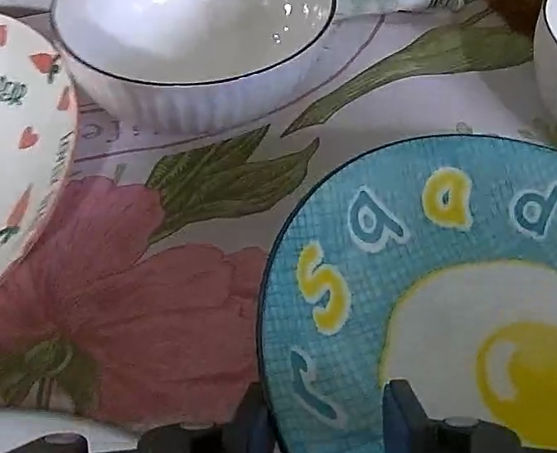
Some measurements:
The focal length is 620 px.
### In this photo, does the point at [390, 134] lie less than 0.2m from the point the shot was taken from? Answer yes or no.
no

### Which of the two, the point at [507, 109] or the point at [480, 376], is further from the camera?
point at [507, 109]

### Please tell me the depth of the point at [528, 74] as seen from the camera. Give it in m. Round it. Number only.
0.32

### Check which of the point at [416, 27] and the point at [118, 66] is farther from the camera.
point at [416, 27]

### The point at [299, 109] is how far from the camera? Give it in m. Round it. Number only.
0.29

